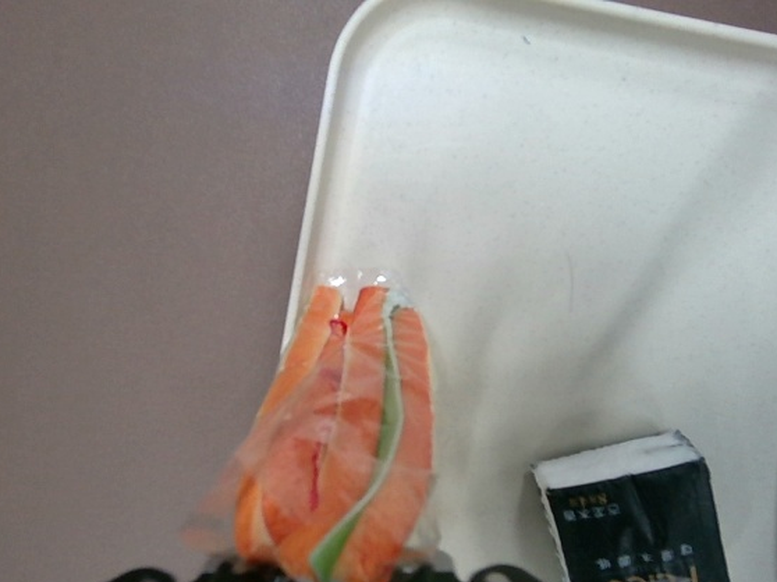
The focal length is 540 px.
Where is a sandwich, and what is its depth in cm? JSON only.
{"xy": [343, 443], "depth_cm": 12.2}
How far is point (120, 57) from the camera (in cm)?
18.5
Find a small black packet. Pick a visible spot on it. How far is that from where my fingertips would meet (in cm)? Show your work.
Where the fingertips would meet: at (341, 519), depth ≈ 15.5 cm
Small black packet: at (632, 532), depth ≈ 17.8 cm
Forward = object depth - fingertip depth = 17.8 - 15.5 = 2.3 cm
Right of the fingertips ≈ 9.6 cm
Down from the fingertips ≈ 1.3 cm
Straight-line distance = √(forward² + right² + down²) = √(2.3² + 9.6² + 1.3²) = 10.0 cm
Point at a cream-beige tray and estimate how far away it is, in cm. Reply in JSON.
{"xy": [552, 210], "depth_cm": 18.2}
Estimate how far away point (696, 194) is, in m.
0.177
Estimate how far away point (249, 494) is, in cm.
11.6
